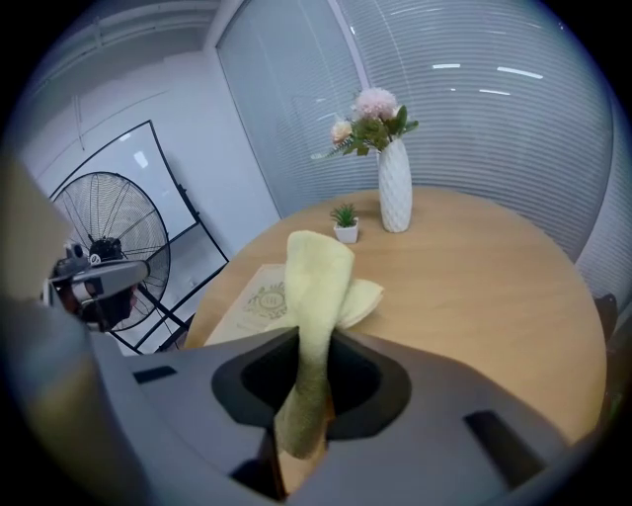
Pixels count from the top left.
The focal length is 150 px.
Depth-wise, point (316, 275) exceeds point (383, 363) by 2.2 inches.
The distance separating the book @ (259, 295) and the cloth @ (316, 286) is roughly 6.3 inches.
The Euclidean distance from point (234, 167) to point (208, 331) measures 57.3 inches.
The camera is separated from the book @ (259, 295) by 8.9 inches.
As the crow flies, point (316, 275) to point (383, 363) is 2.8 inches.
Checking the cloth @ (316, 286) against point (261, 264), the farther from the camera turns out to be point (261, 264).
